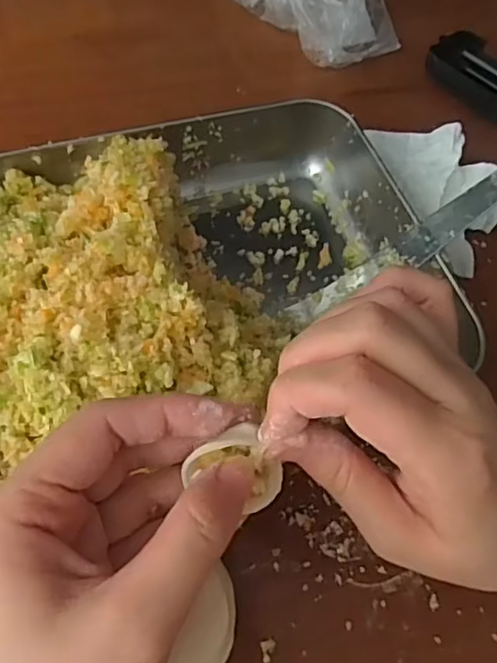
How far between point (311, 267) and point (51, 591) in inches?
9.14

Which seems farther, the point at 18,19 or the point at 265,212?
the point at 18,19

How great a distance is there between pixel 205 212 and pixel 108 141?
7.2 cm

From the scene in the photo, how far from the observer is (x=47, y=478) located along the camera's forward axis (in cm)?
18.1

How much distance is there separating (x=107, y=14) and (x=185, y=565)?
1.428 ft

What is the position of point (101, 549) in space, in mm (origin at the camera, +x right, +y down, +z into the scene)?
(-51, 75, 209)

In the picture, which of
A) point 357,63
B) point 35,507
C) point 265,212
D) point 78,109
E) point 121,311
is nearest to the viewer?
point 35,507

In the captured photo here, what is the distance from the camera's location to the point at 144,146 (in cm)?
31.3

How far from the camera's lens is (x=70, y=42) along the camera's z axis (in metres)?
0.432

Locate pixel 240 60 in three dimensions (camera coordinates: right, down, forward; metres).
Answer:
(-0.006, -0.214, 0.447)

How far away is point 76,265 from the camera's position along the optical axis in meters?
0.255

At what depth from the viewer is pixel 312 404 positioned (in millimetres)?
188

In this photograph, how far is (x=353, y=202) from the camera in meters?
0.360

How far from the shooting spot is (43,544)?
0.174 metres

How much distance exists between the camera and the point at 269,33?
1.503 feet

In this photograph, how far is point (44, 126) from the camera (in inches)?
15.26

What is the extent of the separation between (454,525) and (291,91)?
34.5 cm

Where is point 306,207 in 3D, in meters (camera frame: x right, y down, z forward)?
(0.037, -0.080, 0.371)

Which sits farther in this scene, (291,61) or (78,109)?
(291,61)

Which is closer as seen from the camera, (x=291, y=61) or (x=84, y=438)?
(x=84, y=438)

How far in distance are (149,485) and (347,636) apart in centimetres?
12.0

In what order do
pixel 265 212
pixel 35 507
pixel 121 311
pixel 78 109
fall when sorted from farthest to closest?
pixel 78 109
pixel 265 212
pixel 121 311
pixel 35 507

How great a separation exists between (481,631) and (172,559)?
0.178 meters
